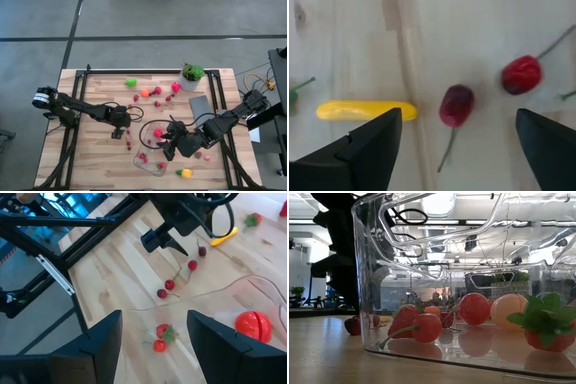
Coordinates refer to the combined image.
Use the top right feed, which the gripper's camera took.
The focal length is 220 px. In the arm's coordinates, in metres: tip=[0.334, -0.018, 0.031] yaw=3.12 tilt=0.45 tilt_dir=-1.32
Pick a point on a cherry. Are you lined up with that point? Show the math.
Cherry: pixel (457, 104)
Spot straight below the gripper: (460, 115)
Error right in the picture ≈ -0.002 m
Error up in the picture ≈ 0.006 m
Picture right, in the arm's axes = (cos(yaw), sin(yaw)) = (cos(3.12), sin(3.12)) = (-1.000, 0.022)
Picture up, in the arm's axes = (-sin(yaw), cos(yaw)) = (-0.022, -1.000)
Move = error right * picture right + error up * picture up = -0.002 * (-1.000, 0.022) + 0.006 * (-0.022, -1.000) = (0.002, -0.006) m
Target = tip + move = (0.334, -0.018) + (0.002, -0.006) = (0.336, -0.024) m
Length of the move = sqrt(0.002^2 + (-0.006)^2) = 0.006 m
Lined up (within 0.02 m)? 0.006 < 0.02, so yes
